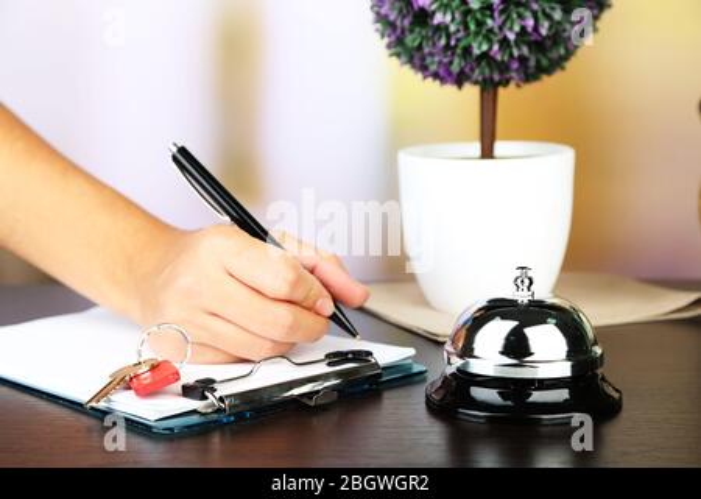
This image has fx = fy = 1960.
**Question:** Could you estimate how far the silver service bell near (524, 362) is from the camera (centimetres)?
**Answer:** Looks like 92.0 centimetres.

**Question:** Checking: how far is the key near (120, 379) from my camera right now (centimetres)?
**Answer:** I'd estimate 94.3 centimetres.

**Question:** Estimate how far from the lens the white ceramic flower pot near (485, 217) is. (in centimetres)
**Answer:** It's about 114.4 centimetres away.

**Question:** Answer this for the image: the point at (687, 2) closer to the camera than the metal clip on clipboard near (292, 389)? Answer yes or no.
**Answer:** No.

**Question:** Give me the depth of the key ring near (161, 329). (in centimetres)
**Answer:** 102.0 centimetres from the camera.

